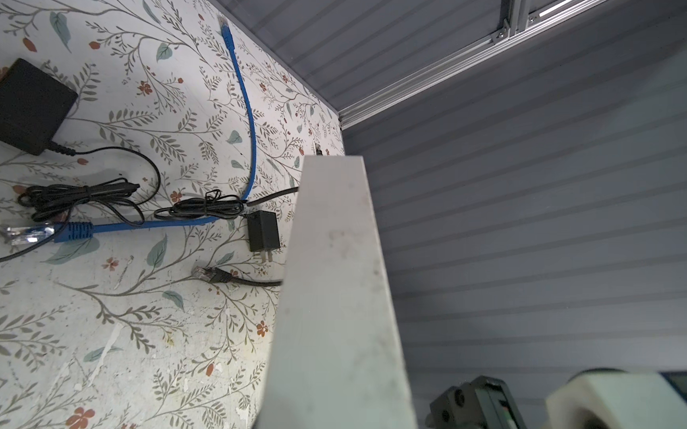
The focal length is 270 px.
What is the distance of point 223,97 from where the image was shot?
14.83 inches

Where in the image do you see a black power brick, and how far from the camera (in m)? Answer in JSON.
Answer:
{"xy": [24, 105], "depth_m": 0.169}

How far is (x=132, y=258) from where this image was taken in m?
0.227

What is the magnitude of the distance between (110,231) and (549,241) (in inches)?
28.64

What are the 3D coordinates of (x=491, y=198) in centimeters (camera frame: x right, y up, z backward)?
(34.0, 3.4, -64.1)

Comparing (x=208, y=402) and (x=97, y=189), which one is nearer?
(x=97, y=189)

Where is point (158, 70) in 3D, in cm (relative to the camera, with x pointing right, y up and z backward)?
(-21.2, 15.3, -29.3)

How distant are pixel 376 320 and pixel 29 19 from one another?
0.343 m

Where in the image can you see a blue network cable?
(250, 113)

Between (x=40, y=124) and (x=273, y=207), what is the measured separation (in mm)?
265

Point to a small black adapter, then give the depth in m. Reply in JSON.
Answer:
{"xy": [263, 230], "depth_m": 0.349}

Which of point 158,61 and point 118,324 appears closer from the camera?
point 118,324

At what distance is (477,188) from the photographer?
0.656 meters

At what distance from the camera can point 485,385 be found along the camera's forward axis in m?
0.146

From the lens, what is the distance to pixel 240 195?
0.359 meters

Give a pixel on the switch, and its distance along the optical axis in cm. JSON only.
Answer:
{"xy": [334, 307], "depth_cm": 5.2}

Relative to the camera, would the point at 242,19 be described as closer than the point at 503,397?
No

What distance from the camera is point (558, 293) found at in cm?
57.1

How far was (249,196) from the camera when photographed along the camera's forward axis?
37.3 centimetres

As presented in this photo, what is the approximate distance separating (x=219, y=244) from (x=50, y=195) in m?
0.153

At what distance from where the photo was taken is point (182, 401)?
0.235m
